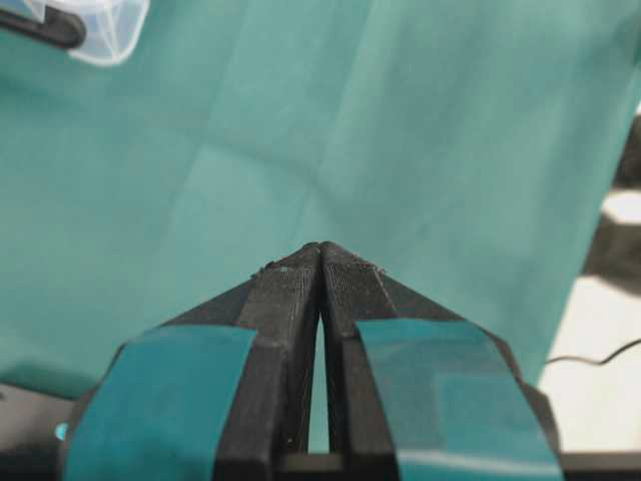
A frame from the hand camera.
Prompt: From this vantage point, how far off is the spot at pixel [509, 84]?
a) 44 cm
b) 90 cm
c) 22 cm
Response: a

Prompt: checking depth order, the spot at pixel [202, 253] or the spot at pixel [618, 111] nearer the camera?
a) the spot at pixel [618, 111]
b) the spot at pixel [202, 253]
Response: b

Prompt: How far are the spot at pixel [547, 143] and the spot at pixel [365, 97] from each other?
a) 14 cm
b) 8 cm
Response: a

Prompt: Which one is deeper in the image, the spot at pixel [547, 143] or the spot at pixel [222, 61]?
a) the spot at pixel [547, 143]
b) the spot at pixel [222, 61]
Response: a

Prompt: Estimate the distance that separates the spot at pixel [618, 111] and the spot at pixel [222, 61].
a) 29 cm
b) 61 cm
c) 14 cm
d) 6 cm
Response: a

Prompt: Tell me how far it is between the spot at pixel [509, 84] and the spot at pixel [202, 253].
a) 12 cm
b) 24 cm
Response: b

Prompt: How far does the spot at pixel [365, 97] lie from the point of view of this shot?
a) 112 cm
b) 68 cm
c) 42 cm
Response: c

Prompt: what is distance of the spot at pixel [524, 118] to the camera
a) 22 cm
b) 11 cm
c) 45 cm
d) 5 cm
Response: c

